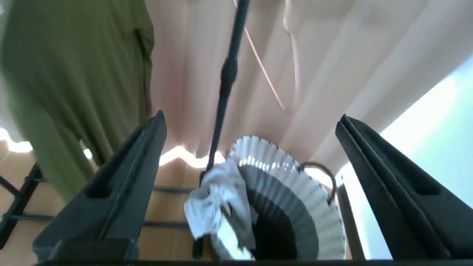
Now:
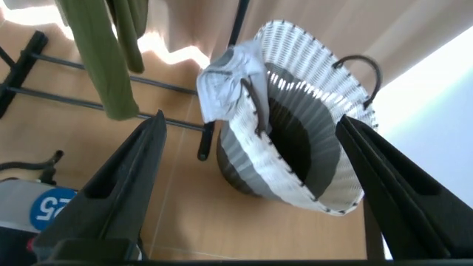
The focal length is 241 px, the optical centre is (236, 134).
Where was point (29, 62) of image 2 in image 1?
[31, 187]
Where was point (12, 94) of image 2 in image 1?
[13, 222]
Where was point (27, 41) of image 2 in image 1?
[31, 167]
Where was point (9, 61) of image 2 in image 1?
[12, 190]
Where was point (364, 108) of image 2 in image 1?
[328, 205]
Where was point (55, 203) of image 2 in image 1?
out of view
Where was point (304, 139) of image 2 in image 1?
[289, 224]
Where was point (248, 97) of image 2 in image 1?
[227, 222]
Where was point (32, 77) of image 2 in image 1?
[34, 201]
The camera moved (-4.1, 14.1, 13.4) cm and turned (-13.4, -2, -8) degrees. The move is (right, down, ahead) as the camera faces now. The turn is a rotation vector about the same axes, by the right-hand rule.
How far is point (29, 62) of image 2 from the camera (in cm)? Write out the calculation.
Same point in image 1: (31, 187)
Lens distortion: too large to triangulate
Depth by eye: about 90.6 cm
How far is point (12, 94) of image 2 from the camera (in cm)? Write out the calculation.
Same point in image 1: (13, 222)
Lens distortion: too large to triangulate
Depth by eye: about 85.4 cm
